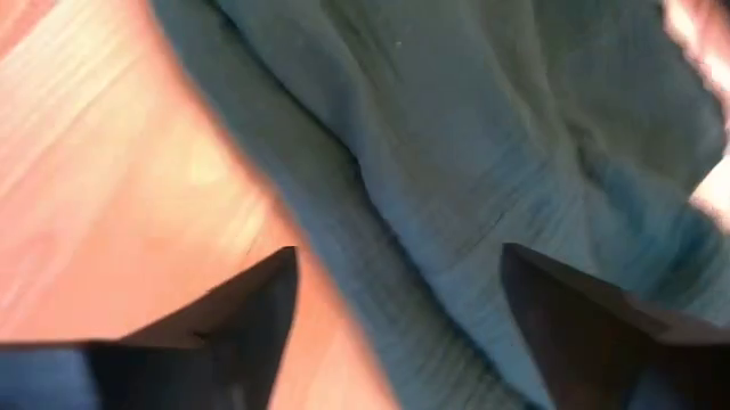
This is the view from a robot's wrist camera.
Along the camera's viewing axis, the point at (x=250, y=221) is 14.1 cm out.
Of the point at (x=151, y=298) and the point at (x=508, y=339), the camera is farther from the point at (x=508, y=339).
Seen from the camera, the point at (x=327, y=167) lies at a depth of 15.4 cm.
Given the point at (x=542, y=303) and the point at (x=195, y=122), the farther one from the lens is the point at (x=195, y=122).
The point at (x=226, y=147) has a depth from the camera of 14.0 cm.
